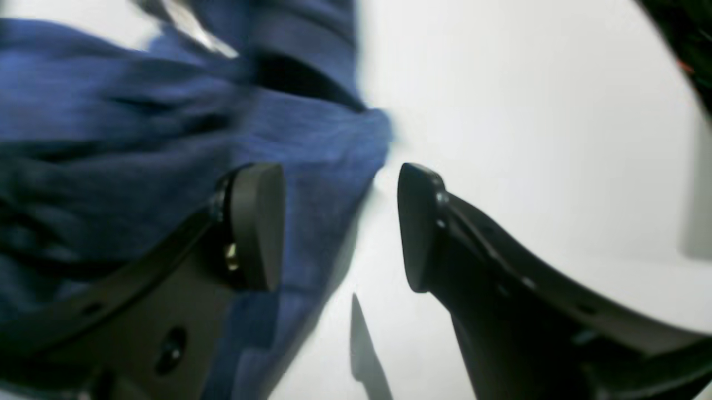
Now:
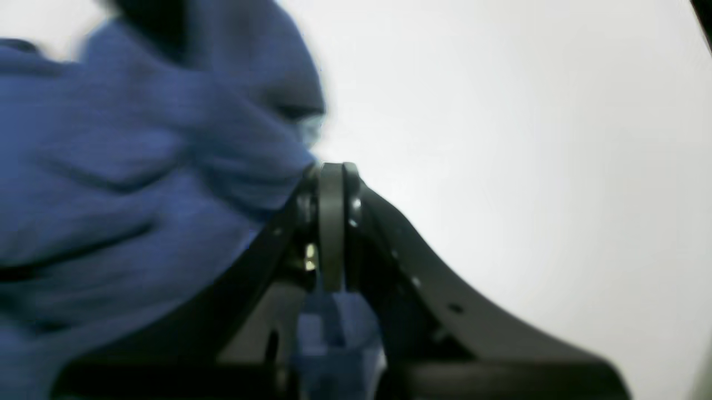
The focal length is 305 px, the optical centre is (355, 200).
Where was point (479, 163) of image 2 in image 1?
[431, 77]
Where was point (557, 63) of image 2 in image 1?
[473, 17]
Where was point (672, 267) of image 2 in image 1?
[601, 134]
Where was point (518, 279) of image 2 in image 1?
[480, 147]
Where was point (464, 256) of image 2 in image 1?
[434, 135]
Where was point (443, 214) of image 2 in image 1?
[411, 110]
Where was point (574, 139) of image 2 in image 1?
[499, 60]
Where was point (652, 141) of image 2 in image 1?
[559, 58]
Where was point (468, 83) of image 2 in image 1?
[410, 32]
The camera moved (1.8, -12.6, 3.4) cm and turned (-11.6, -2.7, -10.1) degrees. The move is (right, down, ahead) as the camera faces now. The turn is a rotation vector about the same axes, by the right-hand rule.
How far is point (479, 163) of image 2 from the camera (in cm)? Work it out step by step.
In image 1: (431, 77)
Lens distortion: small
Without the rotation = (431, 77) rotated by (11.6, 2.7, 10.1) degrees = (485, 15)
Shift in y = 15 - 163 = -148 px
Pixels from centre = 15 - 200 = -185 px
Depth = (focal length * move down - pixels from centre * move ahead) / shift = (305 * (-12.6) - (-185) * 3.4) / (-148) = (-3843 - (-629)) / (-148) = -3214 / (-148) = 21.7 cm
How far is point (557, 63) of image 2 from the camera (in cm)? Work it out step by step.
In image 1: (473, 17)
Lens distortion: small
Without the rotation = (473, 17) rotated by (11.6, 2.7, 10.1) degrees = (552, -55)
Shift in y = -55 - 63 = -118 px
Pixels from centre = -55 - 200 = -255 px
Depth = (focal length * move down - pixels from centre * move ahead) / shift = (305 * (-12.6) - (-255) * 3.4) / (-118) = (-3843 - (-867)) / (-118) = -2976 / (-118) = 25.2 cm
